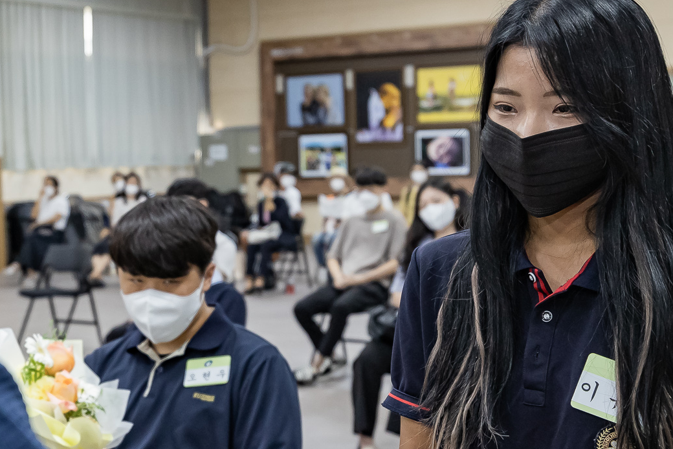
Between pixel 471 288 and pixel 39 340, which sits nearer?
pixel 471 288

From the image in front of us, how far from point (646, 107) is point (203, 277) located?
152 cm

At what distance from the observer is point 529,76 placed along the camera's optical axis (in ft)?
4.62

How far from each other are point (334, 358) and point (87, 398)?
624 cm

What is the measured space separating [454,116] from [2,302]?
22.4ft

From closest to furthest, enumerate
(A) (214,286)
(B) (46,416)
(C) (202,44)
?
1. (B) (46,416)
2. (A) (214,286)
3. (C) (202,44)

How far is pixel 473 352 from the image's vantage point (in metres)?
1.45

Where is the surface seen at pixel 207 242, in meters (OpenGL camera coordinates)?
(-0.32, -0.05, -2.72)

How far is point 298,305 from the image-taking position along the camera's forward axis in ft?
24.8

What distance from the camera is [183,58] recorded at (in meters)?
16.5

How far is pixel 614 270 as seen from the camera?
1.36 metres

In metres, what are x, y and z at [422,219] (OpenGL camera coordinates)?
(0.49, 0.03, -6.62)

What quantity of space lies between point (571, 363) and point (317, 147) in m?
14.7

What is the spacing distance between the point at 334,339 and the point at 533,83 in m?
5.96

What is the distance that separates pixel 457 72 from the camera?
1514cm

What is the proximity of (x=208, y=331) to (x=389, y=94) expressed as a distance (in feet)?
43.0

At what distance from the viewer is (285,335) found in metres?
9.16

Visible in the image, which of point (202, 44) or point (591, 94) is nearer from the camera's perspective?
point (591, 94)

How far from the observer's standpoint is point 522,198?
1.44 m

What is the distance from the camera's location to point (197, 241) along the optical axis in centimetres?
268

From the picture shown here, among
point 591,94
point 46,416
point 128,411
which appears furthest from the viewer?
point 128,411

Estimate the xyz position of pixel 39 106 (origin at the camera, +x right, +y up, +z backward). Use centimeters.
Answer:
(-390, 156, -1442)

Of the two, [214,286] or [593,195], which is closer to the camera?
[593,195]
